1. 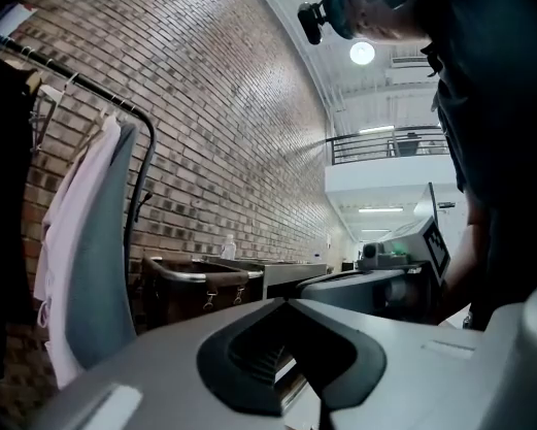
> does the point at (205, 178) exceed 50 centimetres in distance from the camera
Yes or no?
Yes.
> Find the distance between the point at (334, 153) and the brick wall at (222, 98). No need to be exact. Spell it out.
Three hundred eight centimetres.
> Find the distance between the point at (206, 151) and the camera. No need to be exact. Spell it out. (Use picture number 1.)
Eighty-nine centimetres.
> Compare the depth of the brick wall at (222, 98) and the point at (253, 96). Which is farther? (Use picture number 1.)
The point at (253, 96).
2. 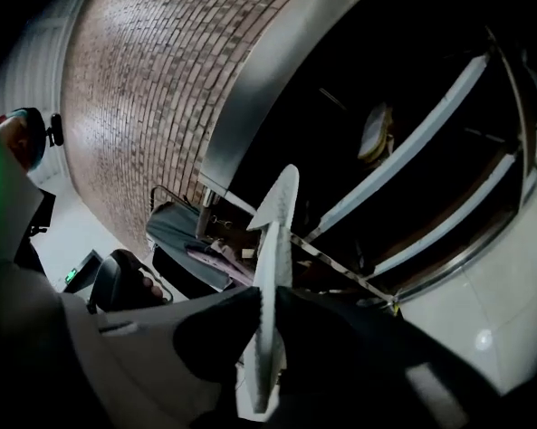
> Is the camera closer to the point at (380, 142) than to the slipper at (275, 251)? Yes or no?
No.
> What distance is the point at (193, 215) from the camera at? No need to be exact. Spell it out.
Eighty-four centimetres.
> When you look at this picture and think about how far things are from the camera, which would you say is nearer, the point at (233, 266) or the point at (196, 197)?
The point at (233, 266).
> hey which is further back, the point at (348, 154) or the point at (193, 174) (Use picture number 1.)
The point at (348, 154).
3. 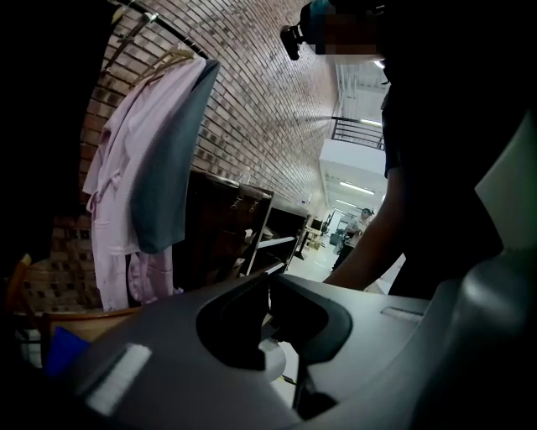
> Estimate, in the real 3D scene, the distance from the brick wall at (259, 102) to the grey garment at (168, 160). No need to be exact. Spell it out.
One hundred six centimetres.
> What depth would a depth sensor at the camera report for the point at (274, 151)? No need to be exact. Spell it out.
One hundred thirty centimetres.
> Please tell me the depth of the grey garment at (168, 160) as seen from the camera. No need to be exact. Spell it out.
Twenty-one centimetres.
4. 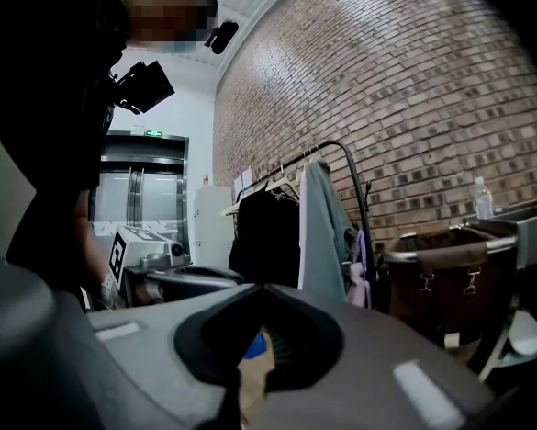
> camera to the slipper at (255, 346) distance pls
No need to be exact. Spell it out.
Forty-three centimetres.
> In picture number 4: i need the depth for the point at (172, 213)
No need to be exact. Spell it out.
Two hundred thirty-eight centimetres.
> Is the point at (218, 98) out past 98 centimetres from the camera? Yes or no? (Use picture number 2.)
No.
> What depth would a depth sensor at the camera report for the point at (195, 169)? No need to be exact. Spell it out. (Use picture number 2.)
Eighty-one centimetres.
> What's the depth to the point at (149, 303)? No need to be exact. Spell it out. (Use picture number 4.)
Eleven centimetres.
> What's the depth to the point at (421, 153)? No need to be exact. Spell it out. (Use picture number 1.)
Two hundred twenty-four centimetres.
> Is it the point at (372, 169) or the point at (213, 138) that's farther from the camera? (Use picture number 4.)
The point at (213, 138).
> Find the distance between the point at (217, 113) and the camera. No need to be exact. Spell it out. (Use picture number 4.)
Two hundred sixty-six centimetres.
